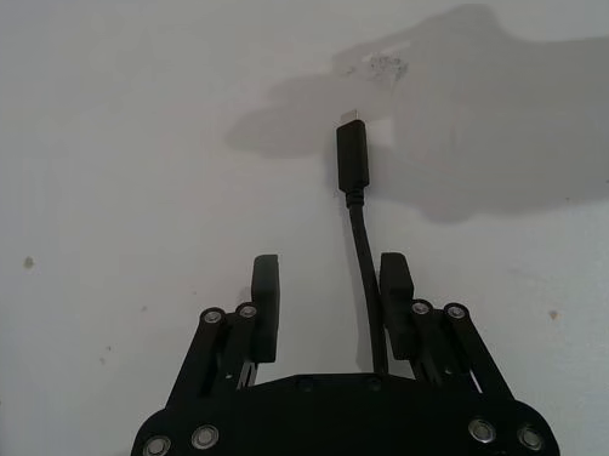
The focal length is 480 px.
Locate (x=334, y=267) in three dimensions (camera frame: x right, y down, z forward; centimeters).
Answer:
(1.2, 1.6, 19.4)

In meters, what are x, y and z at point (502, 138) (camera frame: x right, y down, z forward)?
(0.080, -0.036, 0.190)

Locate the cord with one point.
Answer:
[364, 266]

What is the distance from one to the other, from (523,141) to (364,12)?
10.0cm

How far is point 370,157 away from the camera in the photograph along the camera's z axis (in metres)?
0.204

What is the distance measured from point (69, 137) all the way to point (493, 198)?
8.60 inches

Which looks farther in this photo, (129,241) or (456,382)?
(129,241)

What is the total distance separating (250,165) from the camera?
220 millimetres

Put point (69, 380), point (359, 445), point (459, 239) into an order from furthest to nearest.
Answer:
point (69, 380)
point (459, 239)
point (359, 445)

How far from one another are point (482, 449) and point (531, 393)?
0.078 m

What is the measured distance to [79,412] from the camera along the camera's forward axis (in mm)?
205

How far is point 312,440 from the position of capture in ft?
0.315

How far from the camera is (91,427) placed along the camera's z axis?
0.659 feet

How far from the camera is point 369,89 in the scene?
21.4 cm

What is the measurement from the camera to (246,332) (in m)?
0.141

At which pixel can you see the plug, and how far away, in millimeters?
(352, 157), 197 millimeters

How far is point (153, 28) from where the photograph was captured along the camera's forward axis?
0.270m

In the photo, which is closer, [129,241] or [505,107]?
[505,107]

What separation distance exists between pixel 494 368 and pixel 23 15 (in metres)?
0.347
